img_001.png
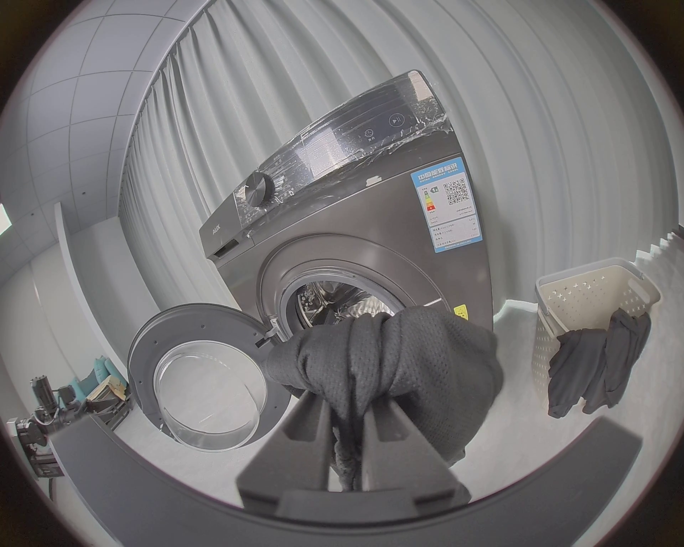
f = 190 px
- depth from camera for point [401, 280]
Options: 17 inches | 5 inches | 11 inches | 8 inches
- 11 inches
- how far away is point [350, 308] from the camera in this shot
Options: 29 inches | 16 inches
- 29 inches
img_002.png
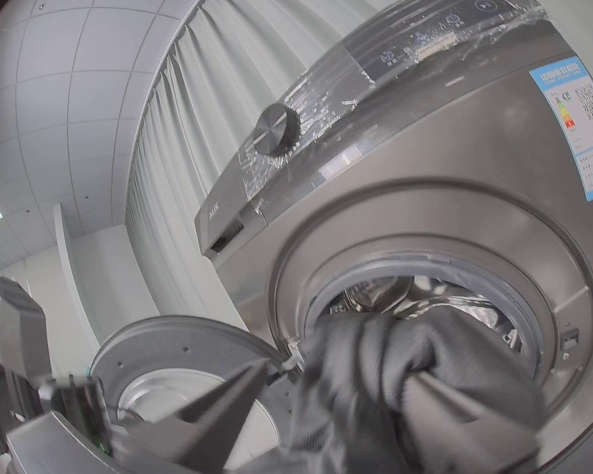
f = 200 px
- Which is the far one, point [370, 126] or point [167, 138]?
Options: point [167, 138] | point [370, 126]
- point [167, 138]
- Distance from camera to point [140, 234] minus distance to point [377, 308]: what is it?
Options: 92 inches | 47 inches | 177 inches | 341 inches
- 92 inches
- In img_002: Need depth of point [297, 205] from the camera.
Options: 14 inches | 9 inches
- 9 inches
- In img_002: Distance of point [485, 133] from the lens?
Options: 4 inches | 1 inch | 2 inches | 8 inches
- 4 inches
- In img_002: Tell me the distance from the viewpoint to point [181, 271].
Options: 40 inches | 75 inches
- 75 inches
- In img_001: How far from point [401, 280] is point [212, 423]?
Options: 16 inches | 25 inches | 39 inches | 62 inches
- 25 inches
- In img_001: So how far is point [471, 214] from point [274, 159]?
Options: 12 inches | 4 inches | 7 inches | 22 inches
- 12 inches
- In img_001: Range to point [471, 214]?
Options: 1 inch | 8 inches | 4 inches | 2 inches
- 8 inches
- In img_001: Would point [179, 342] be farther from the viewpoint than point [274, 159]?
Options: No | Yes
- Yes
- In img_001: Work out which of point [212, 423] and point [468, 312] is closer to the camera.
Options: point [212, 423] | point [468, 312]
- point [468, 312]
